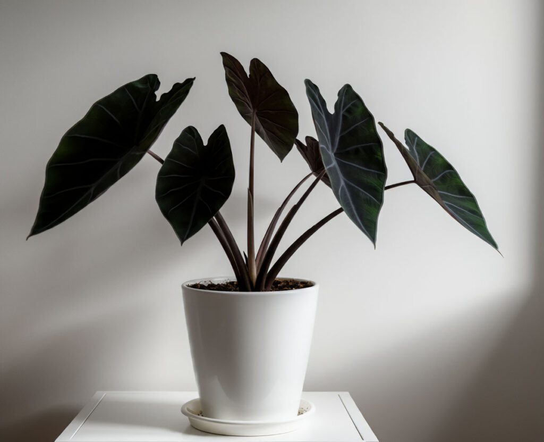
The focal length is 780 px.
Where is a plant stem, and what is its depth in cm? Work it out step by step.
Pixel: (251, 209)
Edges: (252, 284), (254, 111)
Apparent span = sqrt((254 - 252)**2 + (284 - 111)**2) = 173 px
True span ~ 19.7 cm
Depth = focal length * true span / apparent span = 780 * 19.7 / 173 = 88.8 cm
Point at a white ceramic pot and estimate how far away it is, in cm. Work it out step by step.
Pixel: (249, 349)
Edges: (231, 278), (258, 420)
Apparent span = sqrt((258 - 231)**2 + (420 - 278)**2) = 145 px
True span ~ 15.9 cm
Depth = focal length * true span / apparent span = 780 * 15.9 / 145 = 85.5 cm
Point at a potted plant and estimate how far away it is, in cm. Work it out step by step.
Pixel: (195, 193)
Edges: (87, 115), (495, 245)
Apparent span = sqrt((495 - 87)**2 + (245 - 115)**2) = 428 px
True span ~ 46.8 cm
Depth = focal length * true span / apparent span = 780 * 46.8 / 428 = 85.3 cm
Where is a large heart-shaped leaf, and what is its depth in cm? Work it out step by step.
Pixel: (104, 147)
Edges: (28, 235), (187, 78)
Apparent span = sqrt((187 - 28)**2 + (235 - 78)**2) = 223 px
True span ~ 22.5 cm
Depth = focal length * true span / apparent span = 780 * 22.5 / 223 = 78.7 cm
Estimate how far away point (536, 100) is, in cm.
107.1
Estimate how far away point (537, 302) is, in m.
1.077
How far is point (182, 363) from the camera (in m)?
1.069
